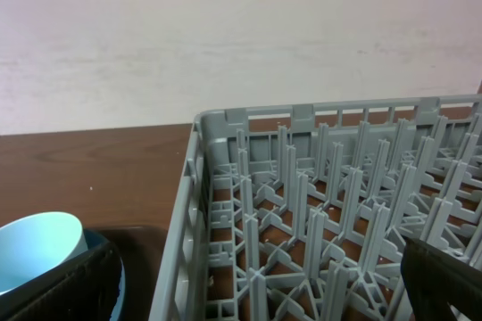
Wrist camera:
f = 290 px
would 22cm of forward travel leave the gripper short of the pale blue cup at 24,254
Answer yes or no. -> No.
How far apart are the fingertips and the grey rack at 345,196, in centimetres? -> 23.8cm.
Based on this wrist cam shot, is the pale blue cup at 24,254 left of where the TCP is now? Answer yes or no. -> Yes.
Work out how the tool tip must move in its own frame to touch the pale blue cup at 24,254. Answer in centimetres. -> 18.4cm left; 9.3cm down; 10.4cm forward.
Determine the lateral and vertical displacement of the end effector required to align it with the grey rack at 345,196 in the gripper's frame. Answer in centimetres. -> 9.7cm right; 9.5cm down.
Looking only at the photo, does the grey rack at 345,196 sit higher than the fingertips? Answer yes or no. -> Yes.
